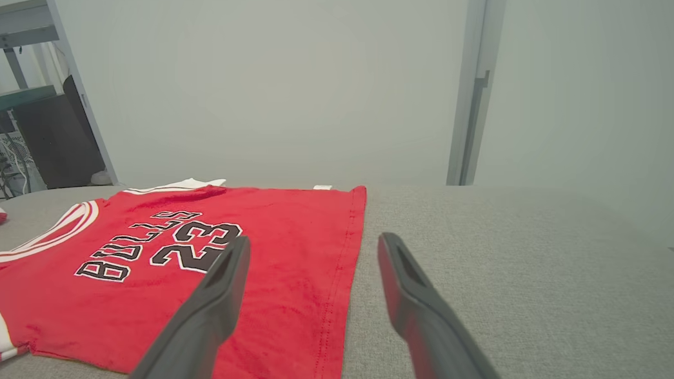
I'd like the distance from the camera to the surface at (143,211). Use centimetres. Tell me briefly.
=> The estimated depth of the surface at (143,211) from the camera is 42.6 centimetres.
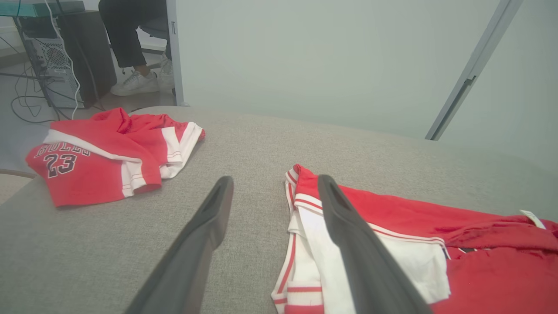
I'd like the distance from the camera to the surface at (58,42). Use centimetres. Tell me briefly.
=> The estimated depth of the surface at (58,42) from the camera is 84.6 centimetres.
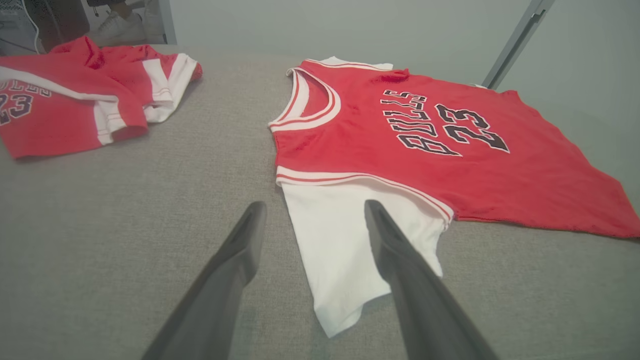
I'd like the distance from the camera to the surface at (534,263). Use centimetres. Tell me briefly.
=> The estimated depth of the surface at (534,263) from the camera is 21.6 centimetres.
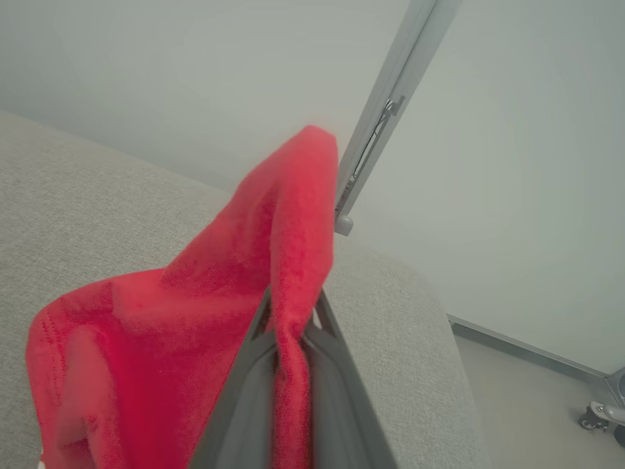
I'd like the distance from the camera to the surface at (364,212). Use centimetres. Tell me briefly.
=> The estimated depth of the surface at (364,212) from the camera is 72.8 centimetres.
